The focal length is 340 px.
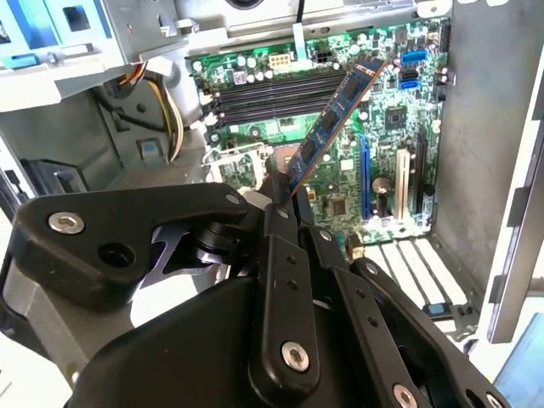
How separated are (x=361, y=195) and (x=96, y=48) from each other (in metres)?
0.301

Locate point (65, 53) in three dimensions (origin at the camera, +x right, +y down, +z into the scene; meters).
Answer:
(-0.113, -0.082, 0.182)

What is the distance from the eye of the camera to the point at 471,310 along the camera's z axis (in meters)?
0.319

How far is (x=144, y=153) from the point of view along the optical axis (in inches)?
14.83

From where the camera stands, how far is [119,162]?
0.381 meters

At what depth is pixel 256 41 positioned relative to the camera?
1.056ft

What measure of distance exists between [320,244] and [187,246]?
0.146 ft

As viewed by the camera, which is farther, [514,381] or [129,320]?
[514,381]

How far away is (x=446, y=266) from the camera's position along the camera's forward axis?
0.378m

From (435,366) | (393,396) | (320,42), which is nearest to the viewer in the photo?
(393,396)

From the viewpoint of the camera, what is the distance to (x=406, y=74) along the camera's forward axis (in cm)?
32.1

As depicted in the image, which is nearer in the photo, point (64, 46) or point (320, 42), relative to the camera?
point (64, 46)

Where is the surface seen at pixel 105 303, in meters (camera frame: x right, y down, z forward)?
(-0.033, 0.020, 0.066)

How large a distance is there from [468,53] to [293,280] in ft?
1.002

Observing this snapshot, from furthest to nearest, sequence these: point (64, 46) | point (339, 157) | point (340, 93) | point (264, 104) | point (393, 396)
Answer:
point (339, 157) → point (264, 104) → point (64, 46) → point (340, 93) → point (393, 396)

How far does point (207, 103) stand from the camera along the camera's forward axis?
12.74 inches

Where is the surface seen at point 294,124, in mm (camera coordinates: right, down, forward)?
(25, -83, 352)

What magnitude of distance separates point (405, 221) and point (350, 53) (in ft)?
0.685

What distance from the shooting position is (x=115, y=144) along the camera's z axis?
14.63 inches

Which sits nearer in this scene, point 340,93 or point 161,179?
point 340,93

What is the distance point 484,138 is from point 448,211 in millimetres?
110

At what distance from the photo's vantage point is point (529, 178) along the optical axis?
0.703ft
